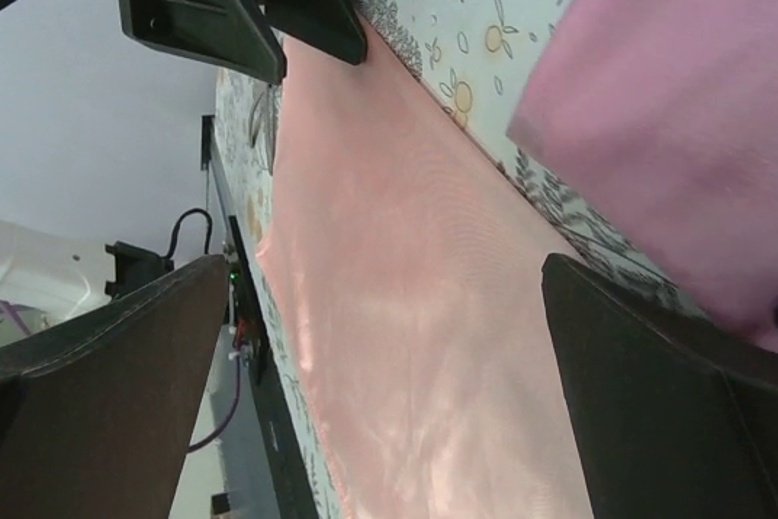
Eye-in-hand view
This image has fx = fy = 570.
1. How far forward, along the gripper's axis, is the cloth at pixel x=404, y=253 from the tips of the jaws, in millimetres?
About 54 millimetres along the axis.
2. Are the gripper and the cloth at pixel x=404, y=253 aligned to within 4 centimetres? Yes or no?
No.
